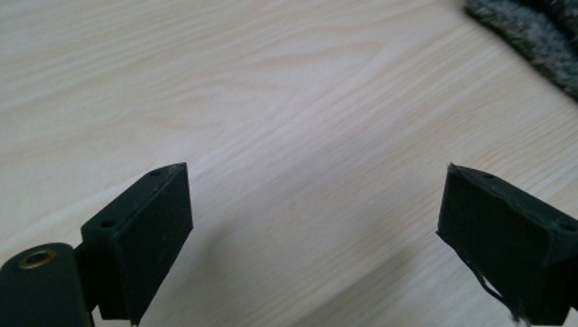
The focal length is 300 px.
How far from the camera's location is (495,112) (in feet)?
0.465

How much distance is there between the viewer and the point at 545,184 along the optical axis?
125mm

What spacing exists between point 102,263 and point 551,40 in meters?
0.210

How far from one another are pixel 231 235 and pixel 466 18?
0.583ft

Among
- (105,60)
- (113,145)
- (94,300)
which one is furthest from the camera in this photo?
(105,60)

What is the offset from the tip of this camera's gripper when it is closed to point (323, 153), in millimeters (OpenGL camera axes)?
(6, 12, -17)

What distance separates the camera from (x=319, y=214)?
11.8 centimetres

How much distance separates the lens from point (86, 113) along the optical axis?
0.136 m

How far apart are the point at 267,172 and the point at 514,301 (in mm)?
89

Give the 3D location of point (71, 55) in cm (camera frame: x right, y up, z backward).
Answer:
(-11.3, 5.6, -15.2)

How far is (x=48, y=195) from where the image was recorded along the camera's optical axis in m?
0.119

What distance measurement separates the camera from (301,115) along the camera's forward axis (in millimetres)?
138

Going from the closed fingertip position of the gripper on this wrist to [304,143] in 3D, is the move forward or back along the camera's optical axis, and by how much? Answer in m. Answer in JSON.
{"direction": "forward", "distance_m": 0.018}

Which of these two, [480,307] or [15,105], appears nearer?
[480,307]

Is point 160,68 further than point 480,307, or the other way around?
point 160,68

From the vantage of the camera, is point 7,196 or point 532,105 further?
point 532,105

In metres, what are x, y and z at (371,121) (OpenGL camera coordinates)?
(0.038, 0.019, -0.138)

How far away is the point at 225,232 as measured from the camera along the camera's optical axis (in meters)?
0.114

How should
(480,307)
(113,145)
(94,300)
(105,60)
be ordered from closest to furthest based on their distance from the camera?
(94,300)
(480,307)
(113,145)
(105,60)

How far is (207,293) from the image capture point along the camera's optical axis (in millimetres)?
105

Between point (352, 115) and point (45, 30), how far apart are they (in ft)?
0.559

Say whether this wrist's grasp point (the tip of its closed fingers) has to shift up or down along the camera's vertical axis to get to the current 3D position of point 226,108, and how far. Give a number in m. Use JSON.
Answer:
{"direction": "up", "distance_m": 0.034}

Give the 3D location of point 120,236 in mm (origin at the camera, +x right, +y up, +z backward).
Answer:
(-35, -15, -61)

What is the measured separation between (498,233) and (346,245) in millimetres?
52

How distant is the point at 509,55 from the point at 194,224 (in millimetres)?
181

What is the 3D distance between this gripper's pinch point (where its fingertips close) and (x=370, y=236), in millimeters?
30

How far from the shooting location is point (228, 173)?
0.125 meters
